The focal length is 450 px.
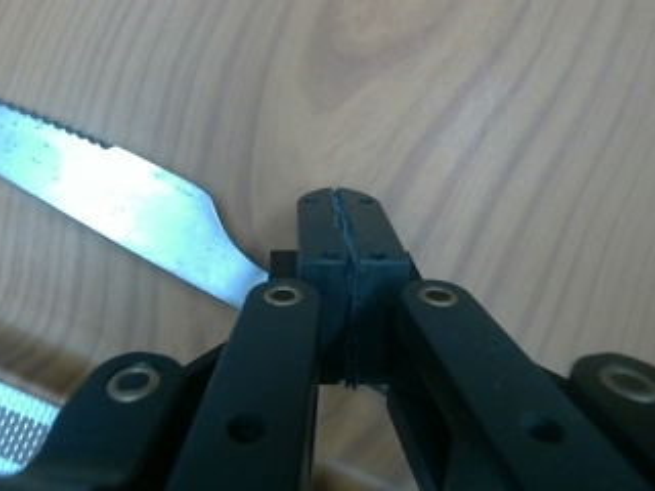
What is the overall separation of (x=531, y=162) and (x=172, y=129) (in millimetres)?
92

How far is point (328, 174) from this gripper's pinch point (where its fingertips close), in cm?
2.0

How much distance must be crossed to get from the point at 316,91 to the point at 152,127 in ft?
0.138

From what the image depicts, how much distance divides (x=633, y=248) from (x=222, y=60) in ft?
0.382

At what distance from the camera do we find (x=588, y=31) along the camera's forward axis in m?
0.120

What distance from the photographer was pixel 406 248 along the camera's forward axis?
0.372 ft

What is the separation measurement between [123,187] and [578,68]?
0.121m

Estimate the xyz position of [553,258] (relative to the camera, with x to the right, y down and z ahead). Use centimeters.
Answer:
(5.8, 0.3, 11.7)

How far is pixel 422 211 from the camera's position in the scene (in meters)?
0.114

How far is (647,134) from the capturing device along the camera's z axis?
0.395 feet

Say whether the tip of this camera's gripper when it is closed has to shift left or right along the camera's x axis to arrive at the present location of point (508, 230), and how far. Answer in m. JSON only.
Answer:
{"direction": "right", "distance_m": 0.043}

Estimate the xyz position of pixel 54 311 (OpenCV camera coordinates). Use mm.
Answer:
(-66, 16, 104)

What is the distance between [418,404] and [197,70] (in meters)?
0.092

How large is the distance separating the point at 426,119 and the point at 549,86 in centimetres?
3.4

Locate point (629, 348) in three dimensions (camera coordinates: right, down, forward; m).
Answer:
(0.077, 0.027, 0.118)

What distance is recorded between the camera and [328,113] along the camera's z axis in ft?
0.370

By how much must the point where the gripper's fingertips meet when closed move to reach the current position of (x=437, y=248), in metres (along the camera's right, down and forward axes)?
(0.024, -0.001, 0.002)

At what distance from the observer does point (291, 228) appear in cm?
11.1

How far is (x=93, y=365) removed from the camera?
103 millimetres

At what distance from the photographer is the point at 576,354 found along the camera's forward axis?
0.116m

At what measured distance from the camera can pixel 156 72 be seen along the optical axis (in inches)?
4.29

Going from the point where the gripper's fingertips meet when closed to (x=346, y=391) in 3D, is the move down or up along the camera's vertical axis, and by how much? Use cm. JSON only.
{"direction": "down", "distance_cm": 3.4}
